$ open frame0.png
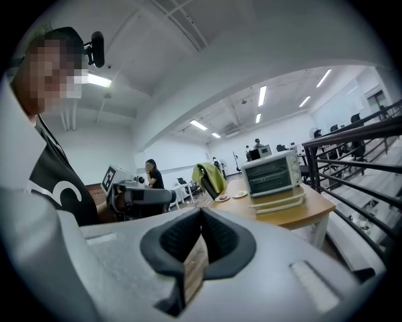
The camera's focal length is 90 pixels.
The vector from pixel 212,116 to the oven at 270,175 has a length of 14.0 ft.
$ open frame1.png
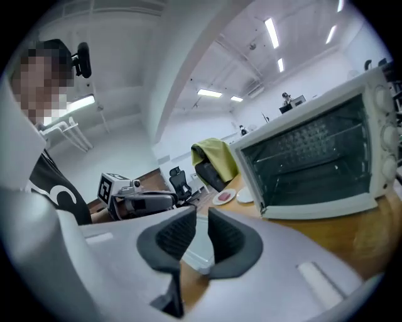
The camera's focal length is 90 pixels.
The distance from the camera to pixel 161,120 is 6.0 ft.
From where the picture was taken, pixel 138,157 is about 8.3 ft away.
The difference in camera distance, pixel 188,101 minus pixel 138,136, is 2.0 ft.
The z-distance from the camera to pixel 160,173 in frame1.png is 9.3 ft.
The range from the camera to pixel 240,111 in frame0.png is 14.2 ft.
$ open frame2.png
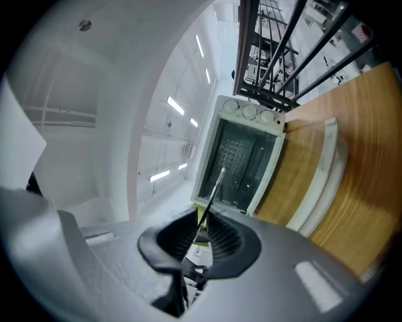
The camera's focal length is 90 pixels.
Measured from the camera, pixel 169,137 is 13.7 ft away.
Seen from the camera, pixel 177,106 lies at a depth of 9.8 ft.
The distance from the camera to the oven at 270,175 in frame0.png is 2.0 ft.
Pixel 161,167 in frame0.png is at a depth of 11.0 ft.
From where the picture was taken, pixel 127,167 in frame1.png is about 7.6 ft away.
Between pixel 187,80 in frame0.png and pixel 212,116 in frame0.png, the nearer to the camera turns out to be pixel 187,80 in frame0.png.
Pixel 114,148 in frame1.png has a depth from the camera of 7.2 ft.
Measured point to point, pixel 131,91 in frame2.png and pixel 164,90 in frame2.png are 7.5 ft apart.
